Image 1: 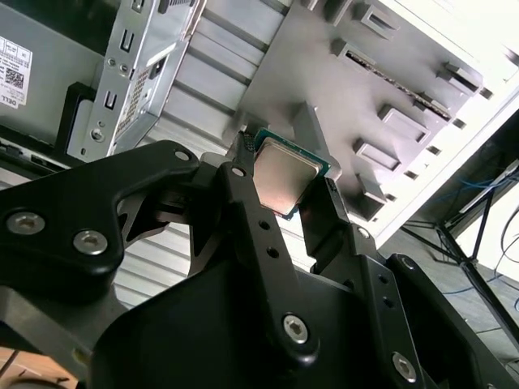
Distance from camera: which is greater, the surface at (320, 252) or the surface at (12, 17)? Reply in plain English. The surface at (12, 17) sits farther back.
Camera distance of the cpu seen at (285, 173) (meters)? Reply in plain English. It's about 0.150 meters away.
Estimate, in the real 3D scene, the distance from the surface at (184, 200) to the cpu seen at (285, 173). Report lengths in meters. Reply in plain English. About 0.058 meters.
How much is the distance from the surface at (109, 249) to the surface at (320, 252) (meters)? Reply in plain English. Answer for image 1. 0.088 meters or so.
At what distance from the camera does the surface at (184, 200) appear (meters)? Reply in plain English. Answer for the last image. Depth: 0.108 meters.
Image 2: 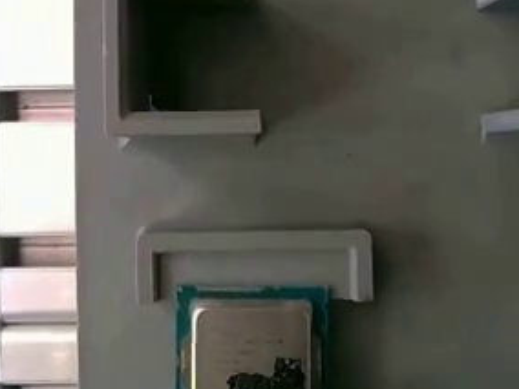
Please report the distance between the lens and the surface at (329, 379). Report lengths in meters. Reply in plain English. It's 0.192 meters away.
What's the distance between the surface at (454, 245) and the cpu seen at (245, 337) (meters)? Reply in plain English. Straight line: 0.061 meters.
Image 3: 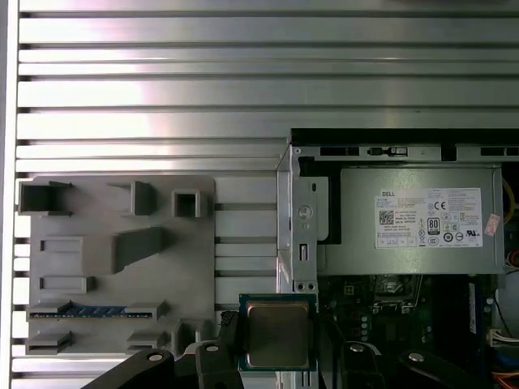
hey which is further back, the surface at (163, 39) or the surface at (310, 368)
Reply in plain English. The surface at (163, 39), by depth.
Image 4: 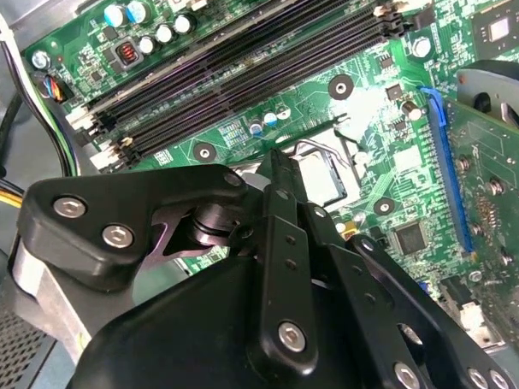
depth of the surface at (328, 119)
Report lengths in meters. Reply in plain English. Around 0.170 meters.
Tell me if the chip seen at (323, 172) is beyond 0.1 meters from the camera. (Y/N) Y
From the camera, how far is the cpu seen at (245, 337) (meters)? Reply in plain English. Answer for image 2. Its depth is about 0.181 meters.
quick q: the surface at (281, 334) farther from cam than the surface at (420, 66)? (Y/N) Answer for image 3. N
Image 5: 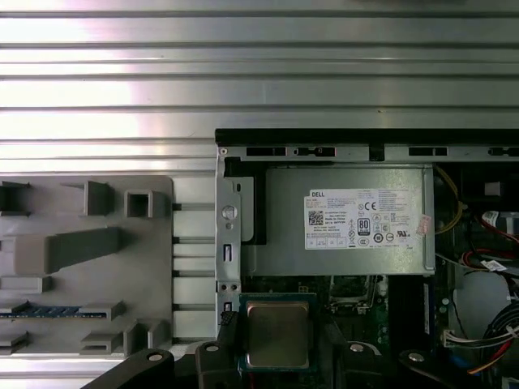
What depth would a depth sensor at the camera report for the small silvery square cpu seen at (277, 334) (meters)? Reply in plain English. The small silvery square cpu seen at (277, 334) sits about 0.149 meters away.
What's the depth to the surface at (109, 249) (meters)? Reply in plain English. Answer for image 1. I'd estimate 0.066 meters.
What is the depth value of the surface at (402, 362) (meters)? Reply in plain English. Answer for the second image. 0.198 meters.
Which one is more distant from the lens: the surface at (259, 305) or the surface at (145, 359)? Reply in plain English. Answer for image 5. The surface at (259, 305) is further.
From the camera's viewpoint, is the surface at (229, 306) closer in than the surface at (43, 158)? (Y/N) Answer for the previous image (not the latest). Y
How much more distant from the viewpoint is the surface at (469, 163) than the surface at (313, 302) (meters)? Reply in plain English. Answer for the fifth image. By about 0.073 meters.
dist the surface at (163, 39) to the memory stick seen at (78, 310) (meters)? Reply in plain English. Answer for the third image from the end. I'd say 0.337 meters.
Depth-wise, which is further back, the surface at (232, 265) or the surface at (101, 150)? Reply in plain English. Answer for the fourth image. Probably the surface at (101, 150).
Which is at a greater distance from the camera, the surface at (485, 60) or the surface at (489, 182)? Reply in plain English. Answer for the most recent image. The surface at (485, 60).
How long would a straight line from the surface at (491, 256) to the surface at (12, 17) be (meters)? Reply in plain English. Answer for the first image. roughly 1.789 meters
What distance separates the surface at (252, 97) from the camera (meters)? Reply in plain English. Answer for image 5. Around 0.391 meters.
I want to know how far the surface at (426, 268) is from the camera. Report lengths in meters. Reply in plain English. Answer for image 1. 1.692 meters.
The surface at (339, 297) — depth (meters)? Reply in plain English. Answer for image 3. Around 0.364 meters.
